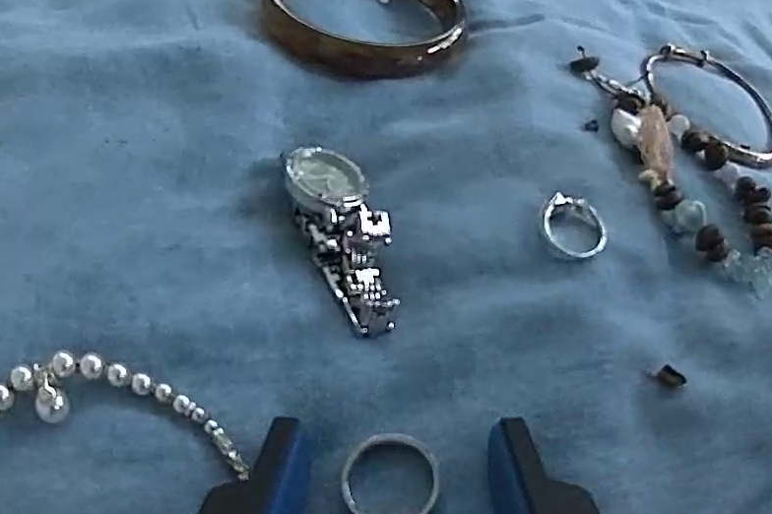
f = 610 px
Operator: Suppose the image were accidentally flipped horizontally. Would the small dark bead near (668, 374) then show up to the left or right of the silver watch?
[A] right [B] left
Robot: [B]
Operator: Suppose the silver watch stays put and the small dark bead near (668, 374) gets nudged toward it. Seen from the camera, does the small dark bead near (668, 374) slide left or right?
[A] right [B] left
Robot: [B]
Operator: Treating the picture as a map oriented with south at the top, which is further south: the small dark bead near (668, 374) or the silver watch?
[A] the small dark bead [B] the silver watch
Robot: [B]
